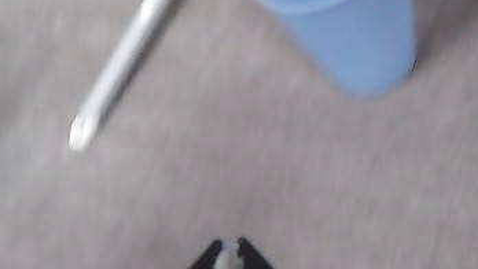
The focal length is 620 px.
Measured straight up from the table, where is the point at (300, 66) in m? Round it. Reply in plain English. Measured up from the table, the point at (300, 66) is at 0.00 m.
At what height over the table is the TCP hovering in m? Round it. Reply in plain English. The tool tip's height over the table is 0.21 m.
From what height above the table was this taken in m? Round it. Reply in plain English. The camera is 0.33 m above the table.
